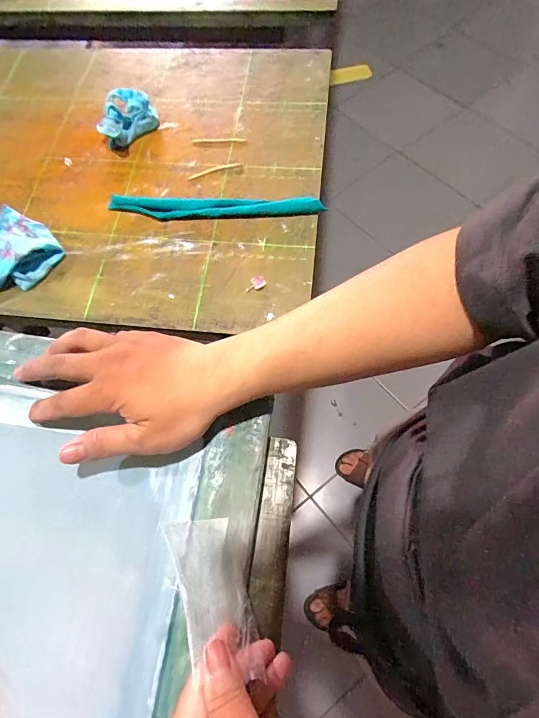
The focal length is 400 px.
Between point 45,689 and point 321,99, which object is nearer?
point 45,689

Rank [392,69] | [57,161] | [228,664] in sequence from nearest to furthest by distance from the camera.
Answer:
[228,664] < [57,161] < [392,69]

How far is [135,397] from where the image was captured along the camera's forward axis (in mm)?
243

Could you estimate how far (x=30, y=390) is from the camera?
285 millimetres

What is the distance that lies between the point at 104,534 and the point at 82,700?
0.09m

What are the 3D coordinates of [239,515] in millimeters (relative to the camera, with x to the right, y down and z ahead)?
(-20, 102, 257)

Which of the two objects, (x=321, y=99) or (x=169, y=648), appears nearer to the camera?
(x=169, y=648)

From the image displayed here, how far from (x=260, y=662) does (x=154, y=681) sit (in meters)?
0.07

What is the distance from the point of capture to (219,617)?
0.21m

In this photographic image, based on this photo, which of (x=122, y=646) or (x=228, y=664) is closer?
(x=228, y=664)

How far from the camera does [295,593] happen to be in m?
1.02

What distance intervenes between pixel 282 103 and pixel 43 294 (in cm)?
33.4

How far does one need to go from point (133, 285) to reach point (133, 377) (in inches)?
5.94

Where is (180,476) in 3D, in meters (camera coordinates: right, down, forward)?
(-0.061, 0.080, 0.267)

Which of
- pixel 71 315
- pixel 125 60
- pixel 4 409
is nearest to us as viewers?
pixel 4 409

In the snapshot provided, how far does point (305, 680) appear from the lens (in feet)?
3.17

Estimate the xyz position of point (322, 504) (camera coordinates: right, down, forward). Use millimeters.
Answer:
(147, 415, 1132)

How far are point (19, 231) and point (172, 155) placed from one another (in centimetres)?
17.6

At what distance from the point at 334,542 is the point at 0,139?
1.09m

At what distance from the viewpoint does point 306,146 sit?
0.44 m

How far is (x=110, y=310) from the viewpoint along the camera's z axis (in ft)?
1.17

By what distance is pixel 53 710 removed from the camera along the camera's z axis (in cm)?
21.0

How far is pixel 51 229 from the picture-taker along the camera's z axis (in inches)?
15.70
